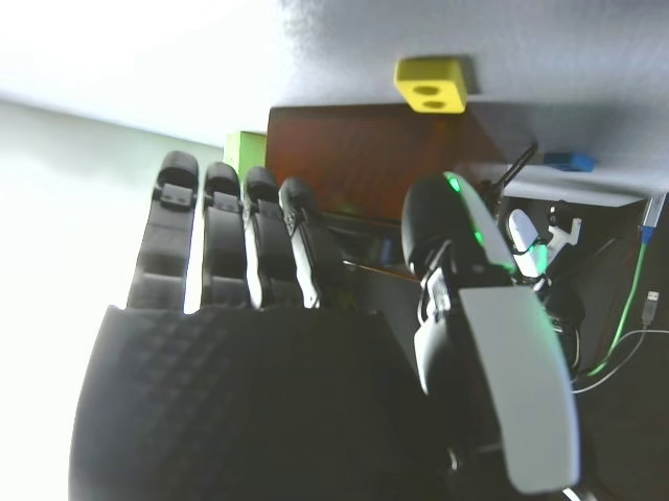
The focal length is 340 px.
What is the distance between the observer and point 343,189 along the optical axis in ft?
0.629

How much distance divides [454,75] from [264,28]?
0.231 feet

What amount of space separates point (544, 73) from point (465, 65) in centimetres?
2.9

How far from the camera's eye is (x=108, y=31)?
0.130 meters

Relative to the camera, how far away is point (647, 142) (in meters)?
0.181

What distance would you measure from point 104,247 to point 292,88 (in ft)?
1.125

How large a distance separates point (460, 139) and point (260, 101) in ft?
0.406

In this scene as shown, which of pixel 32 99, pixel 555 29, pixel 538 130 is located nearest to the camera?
pixel 555 29

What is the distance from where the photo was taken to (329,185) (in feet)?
0.640

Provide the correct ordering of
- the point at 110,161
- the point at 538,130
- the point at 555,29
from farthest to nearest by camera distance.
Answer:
1. the point at 110,161
2. the point at 538,130
3. the point at 555,29

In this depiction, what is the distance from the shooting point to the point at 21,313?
1.180ft

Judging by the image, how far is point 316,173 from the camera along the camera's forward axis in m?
0.199

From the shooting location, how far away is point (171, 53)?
147 millimetres

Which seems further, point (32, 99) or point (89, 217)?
point (89, 217)

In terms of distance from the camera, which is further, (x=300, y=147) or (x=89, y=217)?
(x=89, y=217)

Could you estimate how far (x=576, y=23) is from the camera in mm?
86

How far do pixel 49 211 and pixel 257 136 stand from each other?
246 millimetres

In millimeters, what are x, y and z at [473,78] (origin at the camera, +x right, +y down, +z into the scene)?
(56, -78, 134)

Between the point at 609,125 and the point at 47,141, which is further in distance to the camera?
the point at 47,141

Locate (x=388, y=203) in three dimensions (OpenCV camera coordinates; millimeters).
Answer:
(28, -36, 181)

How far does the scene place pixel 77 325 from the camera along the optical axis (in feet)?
1.307

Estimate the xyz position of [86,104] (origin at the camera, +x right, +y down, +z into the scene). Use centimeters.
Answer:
(-20.9, -13.8, 26.6)
